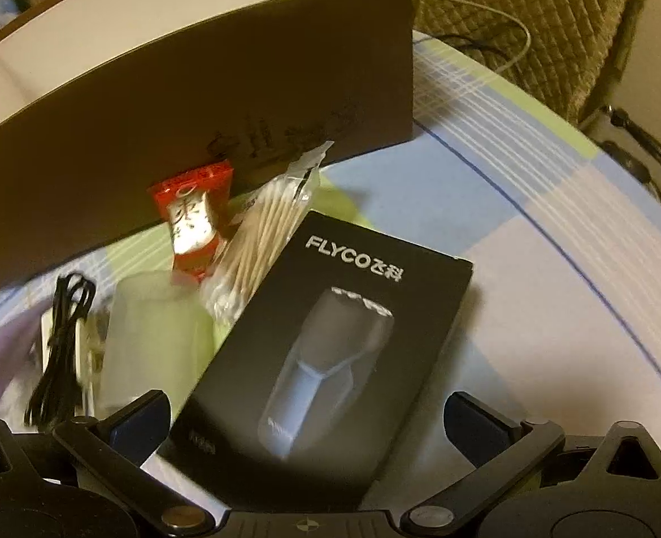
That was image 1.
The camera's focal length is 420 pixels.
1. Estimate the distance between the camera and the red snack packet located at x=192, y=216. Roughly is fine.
Approximately 0.22 m.
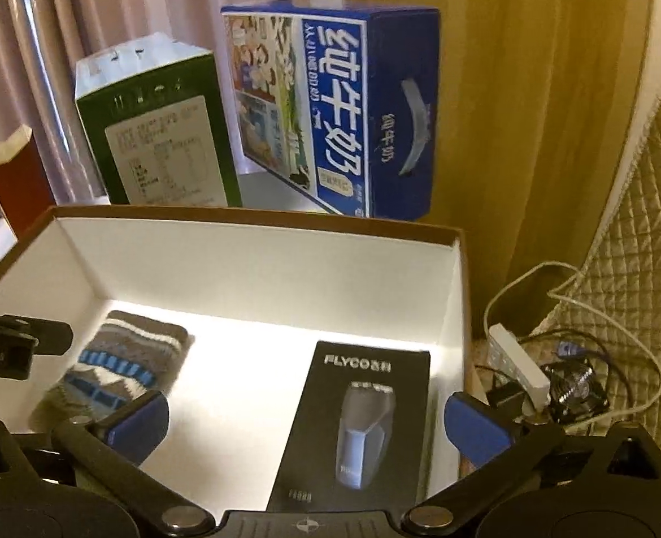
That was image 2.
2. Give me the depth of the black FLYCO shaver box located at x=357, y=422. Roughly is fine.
About 0.24 m.
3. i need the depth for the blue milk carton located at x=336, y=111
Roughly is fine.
Roughly 0.37 m from the viewpoint.
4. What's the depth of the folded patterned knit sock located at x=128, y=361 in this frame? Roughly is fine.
It's about 0.30 m away.
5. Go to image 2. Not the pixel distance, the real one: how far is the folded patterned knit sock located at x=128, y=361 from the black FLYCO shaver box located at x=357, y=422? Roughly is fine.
They're about 0.19 m apart.
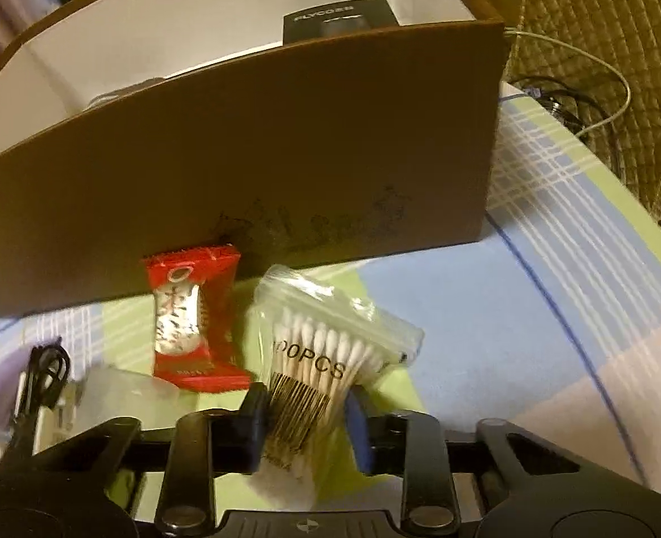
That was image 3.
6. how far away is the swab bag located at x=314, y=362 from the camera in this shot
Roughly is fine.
Roughly 0.14 m from the viewpoint.
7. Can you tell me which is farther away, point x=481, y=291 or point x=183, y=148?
Point x=481, y=291 sits farther back.
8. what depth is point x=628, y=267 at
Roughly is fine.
Roughly 0.17 m.
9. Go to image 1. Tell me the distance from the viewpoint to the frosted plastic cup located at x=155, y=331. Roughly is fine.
Depth: 0.20 m.
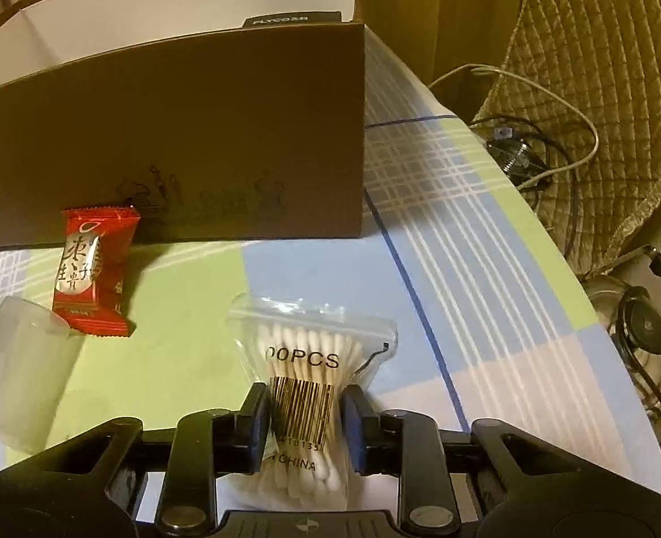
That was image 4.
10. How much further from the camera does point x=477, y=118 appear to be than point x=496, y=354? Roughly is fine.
About 0.63 m further away.
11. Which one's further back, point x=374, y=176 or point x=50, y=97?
The more distant is point x=374, y=176.
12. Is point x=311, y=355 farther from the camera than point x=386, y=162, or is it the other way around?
Point x=386, y=162, it's more distant.
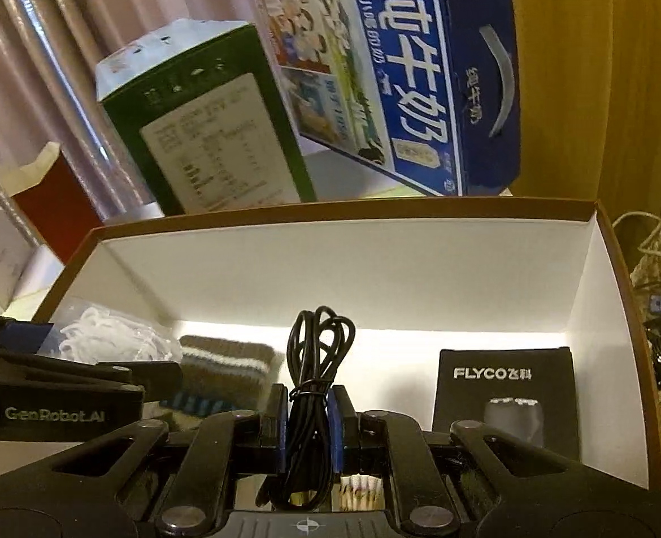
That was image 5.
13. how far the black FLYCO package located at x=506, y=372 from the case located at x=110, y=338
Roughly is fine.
My estimate is 0.21 m.
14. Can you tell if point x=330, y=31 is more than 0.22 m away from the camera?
yep
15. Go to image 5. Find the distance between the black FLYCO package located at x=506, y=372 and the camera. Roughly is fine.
Estimated at 0.21 m.
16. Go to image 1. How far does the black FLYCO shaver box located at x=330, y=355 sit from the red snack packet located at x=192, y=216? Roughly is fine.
Around 0.11 m, point to point.
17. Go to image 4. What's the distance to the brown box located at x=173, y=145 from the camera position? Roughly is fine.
The brown box located at x=173, y=145 sits about 0.17 m away.
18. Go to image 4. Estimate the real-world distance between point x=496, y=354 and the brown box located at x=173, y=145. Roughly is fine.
My estimate is 0.17 m.
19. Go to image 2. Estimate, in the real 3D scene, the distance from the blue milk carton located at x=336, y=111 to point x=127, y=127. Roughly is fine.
~0.19 m
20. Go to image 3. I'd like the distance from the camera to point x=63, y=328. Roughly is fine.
It's 0.23 m away.
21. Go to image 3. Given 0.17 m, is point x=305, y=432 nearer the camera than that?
yep
